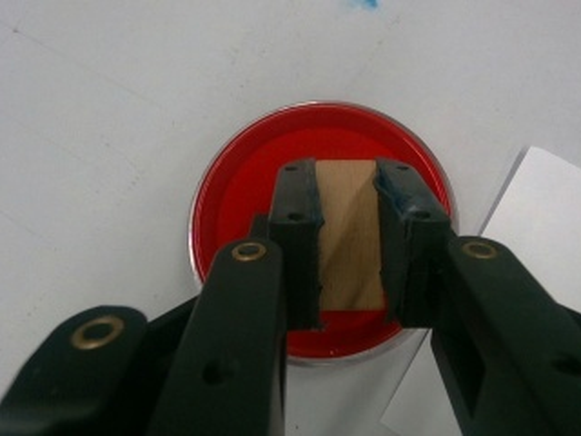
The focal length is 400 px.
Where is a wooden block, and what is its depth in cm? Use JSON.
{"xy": [349, 238], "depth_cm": 9.1}
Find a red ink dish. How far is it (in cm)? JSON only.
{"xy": [235, 195], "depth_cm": 11.9}
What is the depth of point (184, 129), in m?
0.141
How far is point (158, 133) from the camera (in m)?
0.141
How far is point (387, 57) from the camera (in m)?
0.141
